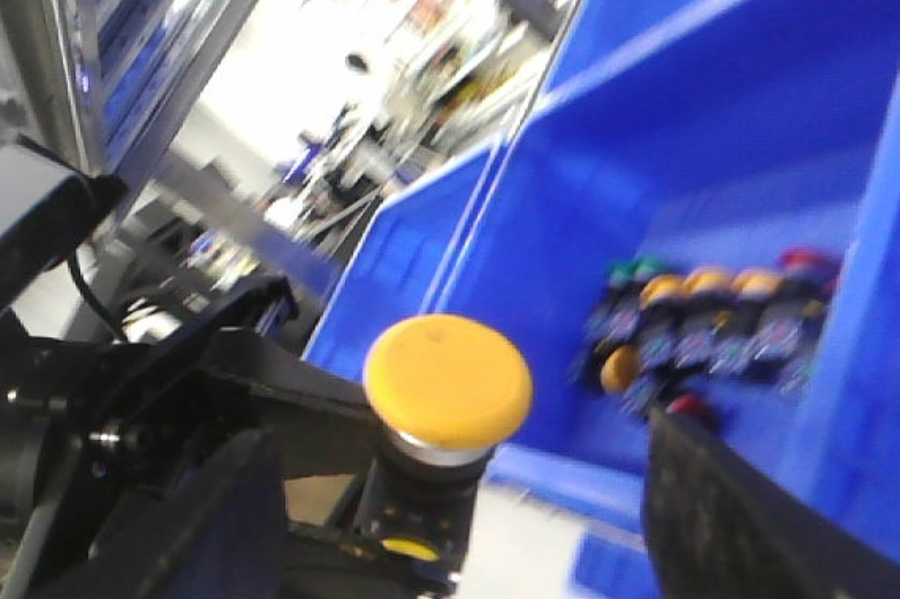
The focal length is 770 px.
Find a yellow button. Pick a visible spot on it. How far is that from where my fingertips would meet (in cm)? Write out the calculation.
Where the fingertips would meet: pixel (462, 476), depth ≈ 11.7 cm
Yellow button: pixel (446, 382), depth ≈ 16.0 cm
Forward = object depth - fingertip depth = 16.0 - 11.7 = 4.3 cm
Right of the fingertips ≈ -0.3 cm
Down from the fingertips ≈ -0.8 cm
Total distance = sqrt(forward^2 + right^2 + down^2) = sqrt(4.3^2 + (-0.3)^2 + (-0.8)^2) = 4.4 cm
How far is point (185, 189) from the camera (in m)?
1.064
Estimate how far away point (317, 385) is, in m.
0.202
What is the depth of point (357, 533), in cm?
18.0
